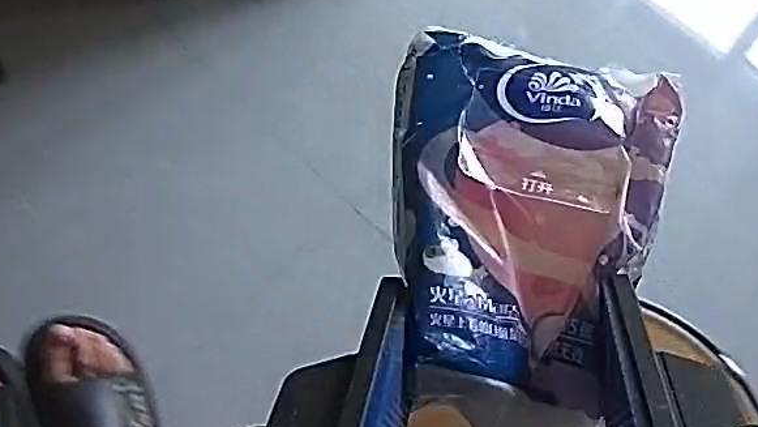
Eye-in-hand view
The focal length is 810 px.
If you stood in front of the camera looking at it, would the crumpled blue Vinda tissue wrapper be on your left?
Yes.
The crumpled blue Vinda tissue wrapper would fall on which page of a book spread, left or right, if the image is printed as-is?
Right.
